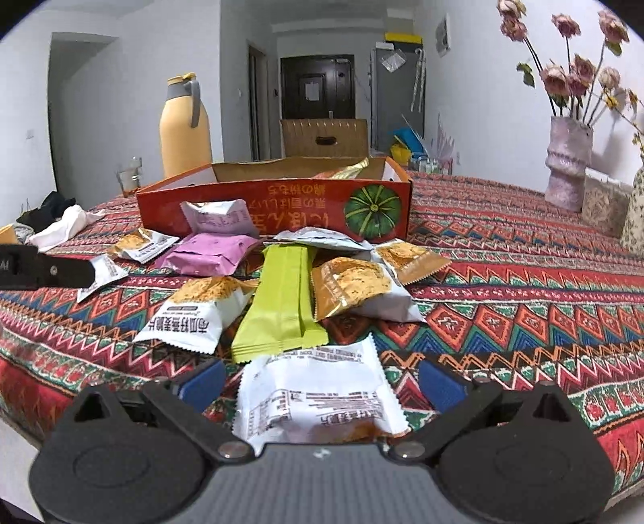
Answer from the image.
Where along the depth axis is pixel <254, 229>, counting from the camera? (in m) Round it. 0.29
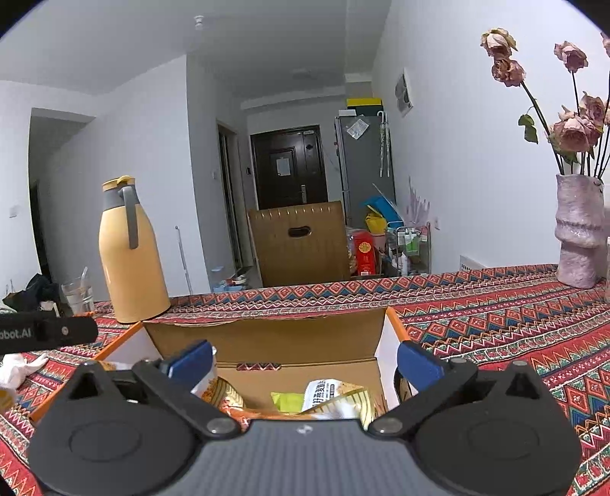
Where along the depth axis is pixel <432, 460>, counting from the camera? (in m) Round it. 0.04
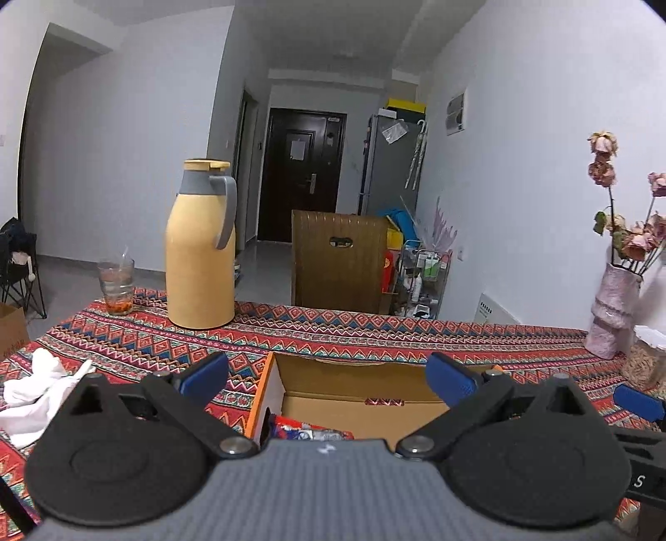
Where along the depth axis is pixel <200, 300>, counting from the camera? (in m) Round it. 0.53
